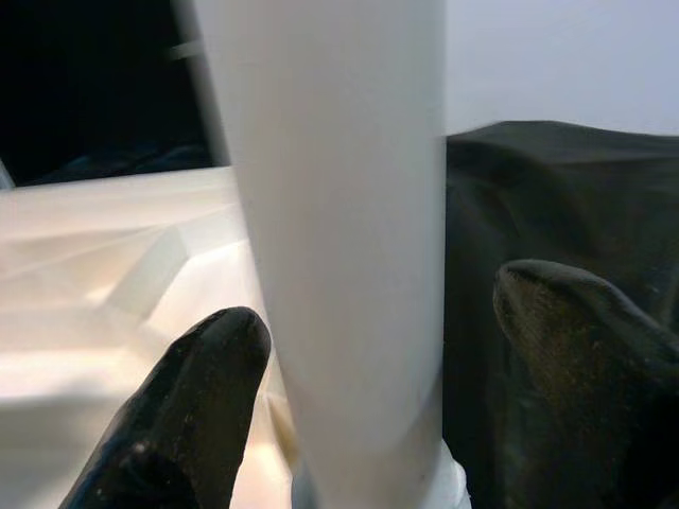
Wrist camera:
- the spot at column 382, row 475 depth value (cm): 10.2
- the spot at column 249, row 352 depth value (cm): 8.5
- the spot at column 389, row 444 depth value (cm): 9.7
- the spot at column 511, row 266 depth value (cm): 9.7
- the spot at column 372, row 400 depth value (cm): 9.0
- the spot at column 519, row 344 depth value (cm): 9.0
